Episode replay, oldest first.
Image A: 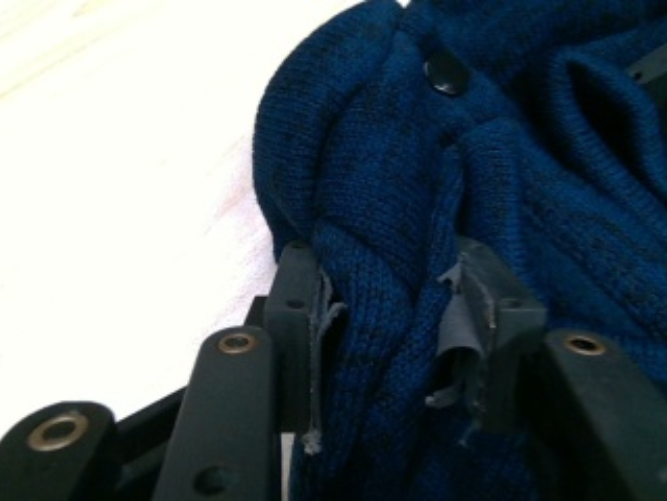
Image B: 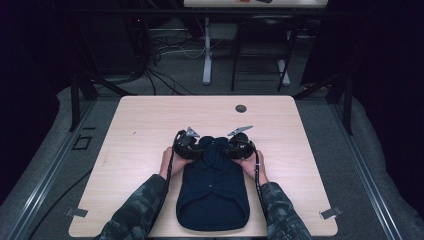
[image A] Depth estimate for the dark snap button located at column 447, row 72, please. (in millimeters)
95 millimeters
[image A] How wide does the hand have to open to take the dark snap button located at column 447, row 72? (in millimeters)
10 millimeters
